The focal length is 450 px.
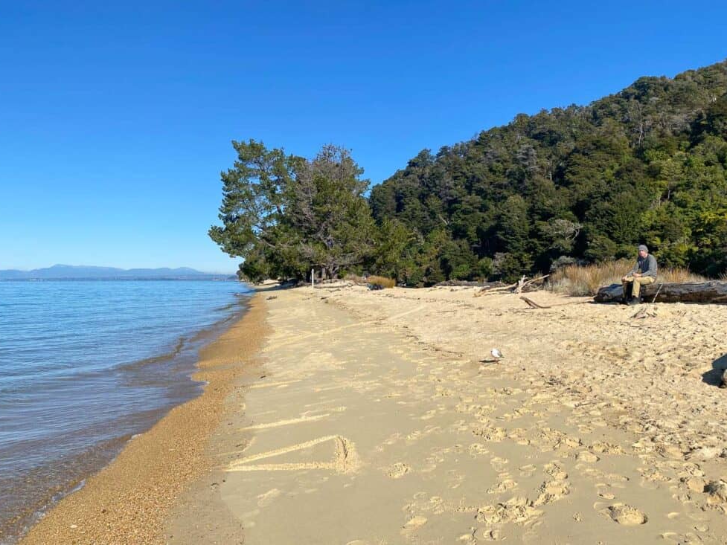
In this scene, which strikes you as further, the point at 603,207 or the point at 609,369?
the point at 603,207

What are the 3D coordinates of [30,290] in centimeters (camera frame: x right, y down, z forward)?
(-4436, 237, 5984)

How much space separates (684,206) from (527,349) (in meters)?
33.6

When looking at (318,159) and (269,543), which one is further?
(318,159)

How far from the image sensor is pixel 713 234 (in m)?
21.5

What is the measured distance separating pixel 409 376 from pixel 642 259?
6876 millimetres

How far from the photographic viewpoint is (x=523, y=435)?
3908mm

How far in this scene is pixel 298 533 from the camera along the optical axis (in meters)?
2.82

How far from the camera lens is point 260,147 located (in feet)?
133

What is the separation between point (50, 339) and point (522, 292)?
1514 cm

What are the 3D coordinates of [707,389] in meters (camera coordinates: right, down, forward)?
(3.44, 1.18, 4.50)

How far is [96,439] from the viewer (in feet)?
17.2

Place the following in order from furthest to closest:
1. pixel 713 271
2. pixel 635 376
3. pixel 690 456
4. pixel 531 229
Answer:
pixel 531 229
pixel 713 271
pixel 635 376
pixel 690 456

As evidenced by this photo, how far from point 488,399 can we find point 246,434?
8.72ft

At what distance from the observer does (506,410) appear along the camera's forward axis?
4615 millimetres

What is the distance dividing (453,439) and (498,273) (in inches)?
1542

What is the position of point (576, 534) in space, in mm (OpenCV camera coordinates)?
(1175, 1446, 2486)

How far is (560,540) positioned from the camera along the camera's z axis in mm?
2450

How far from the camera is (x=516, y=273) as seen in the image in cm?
3892

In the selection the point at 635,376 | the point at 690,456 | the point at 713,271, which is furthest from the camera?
the point at 713,271

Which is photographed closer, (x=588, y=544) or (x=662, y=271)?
(x=588, y=544)

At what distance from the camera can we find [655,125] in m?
58.8

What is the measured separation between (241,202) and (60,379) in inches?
1272
